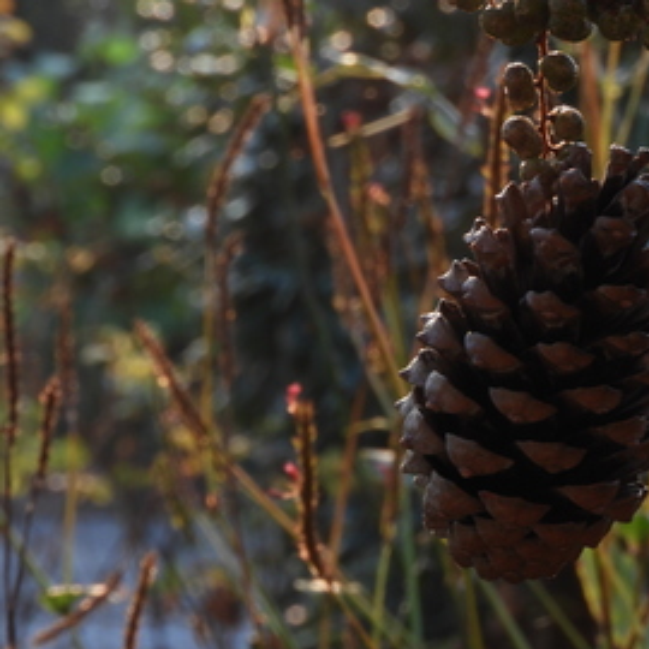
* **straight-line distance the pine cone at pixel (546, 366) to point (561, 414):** 16 mm
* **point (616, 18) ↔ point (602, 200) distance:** 55 mm
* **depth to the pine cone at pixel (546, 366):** 773 mm
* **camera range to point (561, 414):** 779 mm
